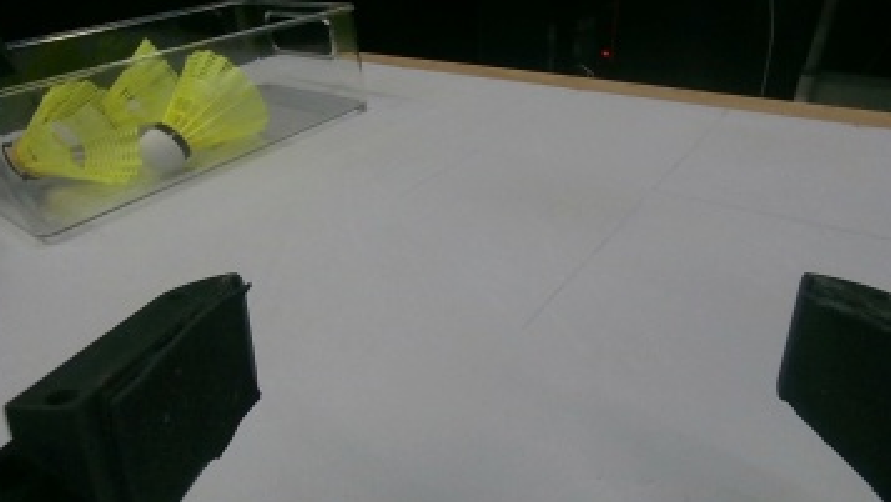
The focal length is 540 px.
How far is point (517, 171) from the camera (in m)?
0.328
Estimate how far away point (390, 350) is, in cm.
20.5
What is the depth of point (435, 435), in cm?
17.1
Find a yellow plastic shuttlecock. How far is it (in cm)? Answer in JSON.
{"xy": [76, 146], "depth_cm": 28.2}
